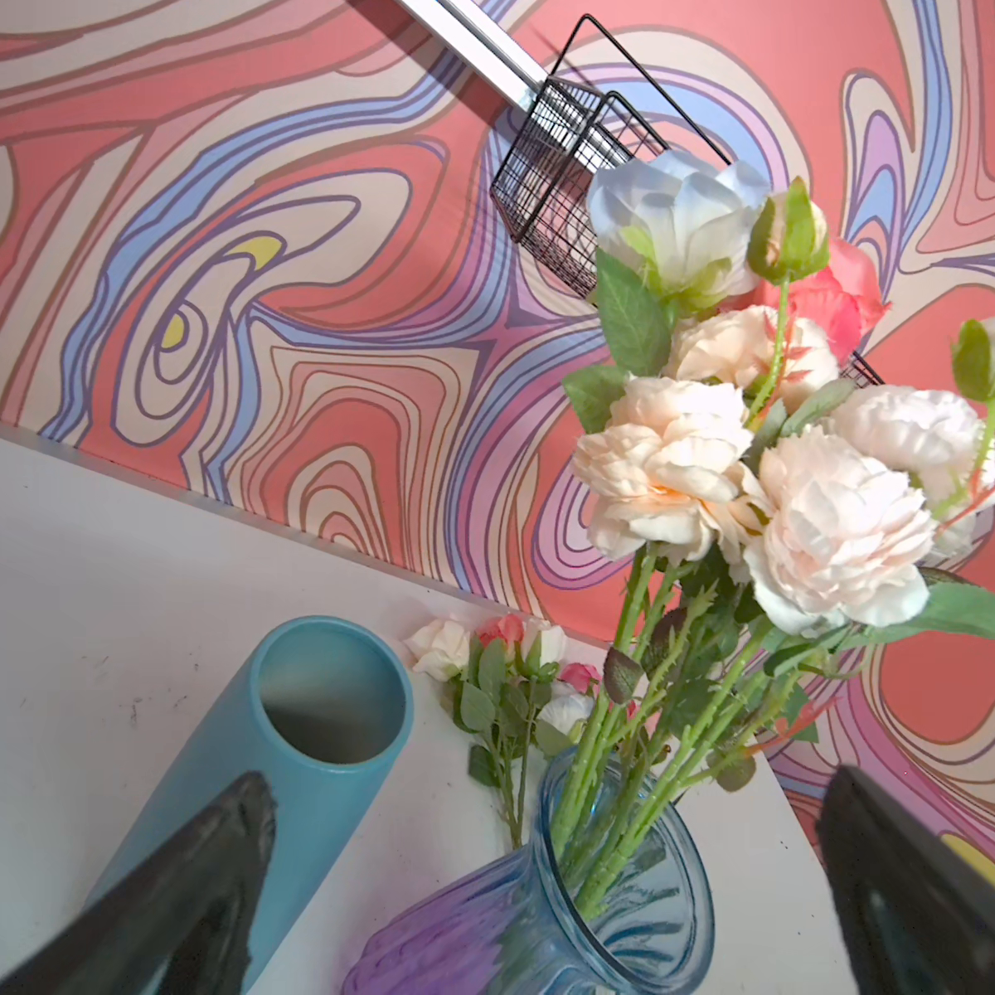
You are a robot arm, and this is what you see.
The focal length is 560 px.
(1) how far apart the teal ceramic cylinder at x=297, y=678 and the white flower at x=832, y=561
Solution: 23.0cm.
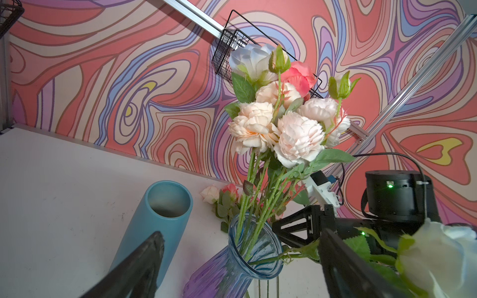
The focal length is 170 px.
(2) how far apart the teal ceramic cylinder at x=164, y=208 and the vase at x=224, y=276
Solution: 14.5cm.
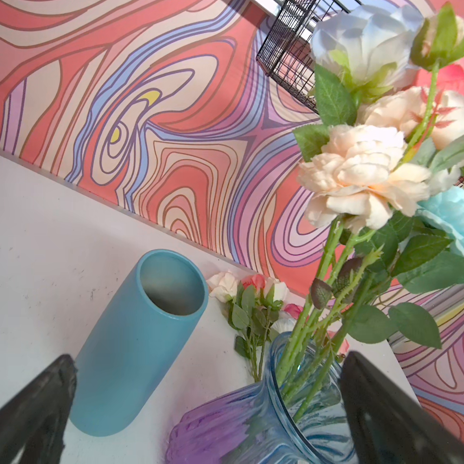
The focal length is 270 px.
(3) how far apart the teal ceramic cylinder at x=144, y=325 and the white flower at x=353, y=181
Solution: 18.0cm.
